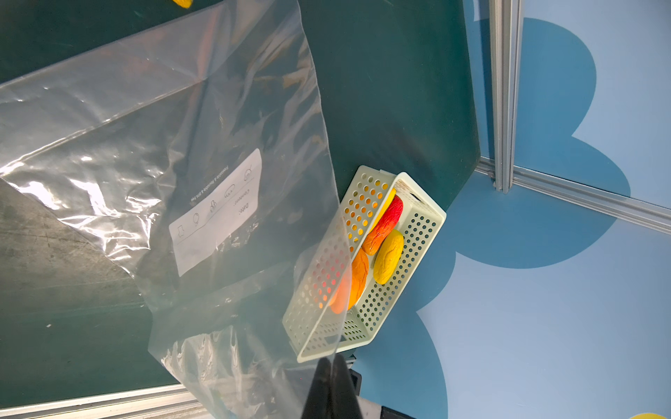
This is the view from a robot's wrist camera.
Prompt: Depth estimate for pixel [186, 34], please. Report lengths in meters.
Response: 0.189 meters

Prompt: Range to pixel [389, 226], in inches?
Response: 17.2 inches

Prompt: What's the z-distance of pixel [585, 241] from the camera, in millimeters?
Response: 536 millimeters

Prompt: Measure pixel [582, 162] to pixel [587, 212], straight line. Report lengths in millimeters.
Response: 124 millimeters

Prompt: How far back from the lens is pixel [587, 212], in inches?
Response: 21.5 inches

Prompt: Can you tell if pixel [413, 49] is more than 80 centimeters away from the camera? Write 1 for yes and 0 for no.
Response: 0

